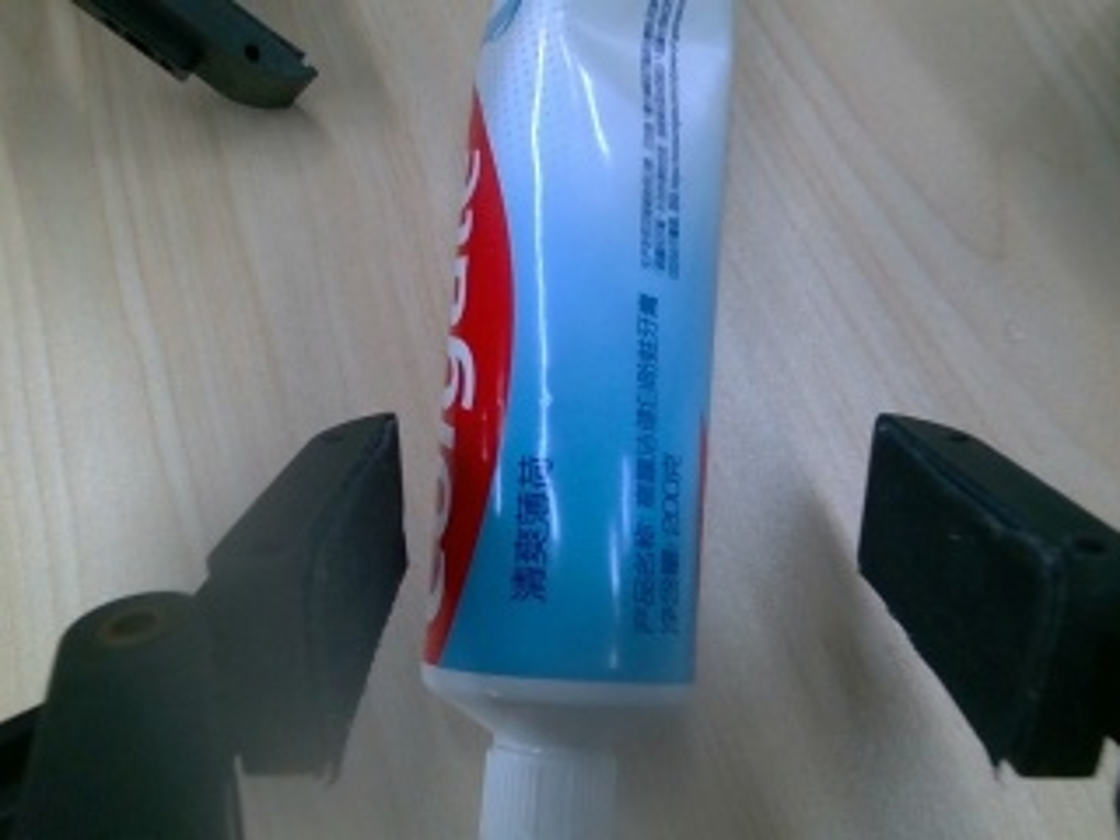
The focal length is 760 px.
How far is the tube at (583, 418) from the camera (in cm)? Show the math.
True span ≈ 3.6 cm
Opposite edges: (443, 409), (705, 426)
Apparent span = sqrt((705 - 443)^2 + (426 - 409)^2) = 263 px
Depth = focal length * true span / apparent span = 760 * 3.6 / 263 = 10.4 cm
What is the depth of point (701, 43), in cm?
11.6
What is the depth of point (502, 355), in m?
0.10
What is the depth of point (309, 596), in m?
0.07
